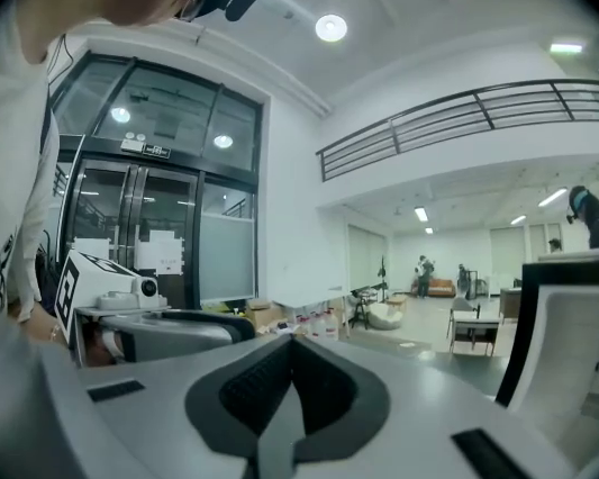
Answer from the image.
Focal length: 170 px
From where the picture was taken, point (303, 245) is about 3.1 meters away.
The estimated depth of point (326, 294) from the camera is 2.6 meters.
From the lens, point (312, 333) is about 2.2 meters away.
Taking depth into account, point (293, 163) and point (312, 333) are 2.9 meters apart.
Behind point (257, 290), at a greater camera distance, sits point (293, 163), by 0.5 meters.
The range from the camera to point (226, 108) is 2.6 meters.
In this image, the depth of point (290, 208) is roughly 2.9 meters.
